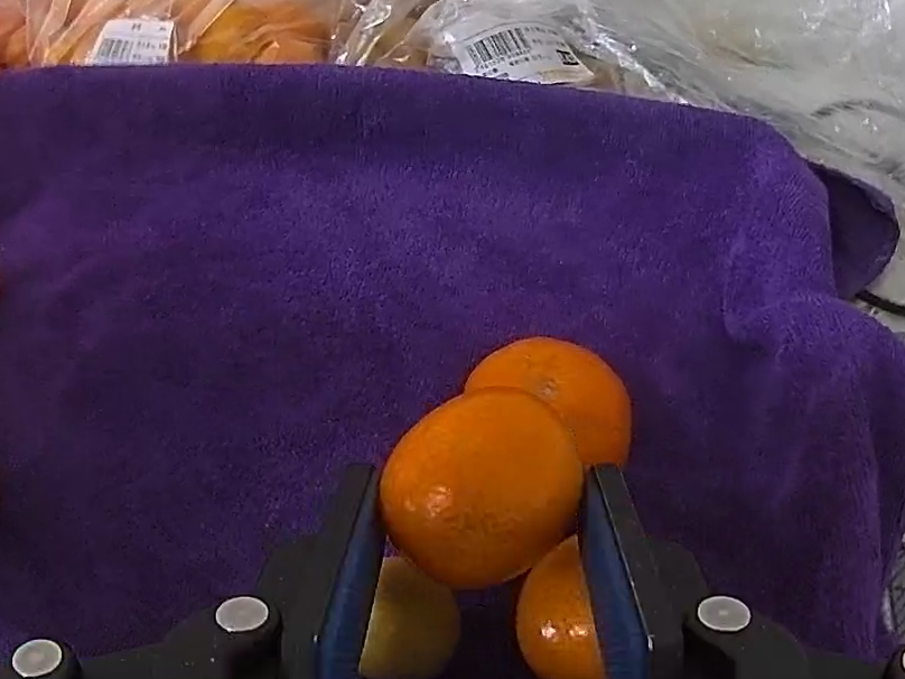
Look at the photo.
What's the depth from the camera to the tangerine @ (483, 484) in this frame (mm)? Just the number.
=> 104
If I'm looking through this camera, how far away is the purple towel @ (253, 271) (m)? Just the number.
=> 0.207
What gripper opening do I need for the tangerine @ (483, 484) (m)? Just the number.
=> 0.034
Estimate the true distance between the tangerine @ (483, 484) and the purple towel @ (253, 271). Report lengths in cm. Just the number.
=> 13.1
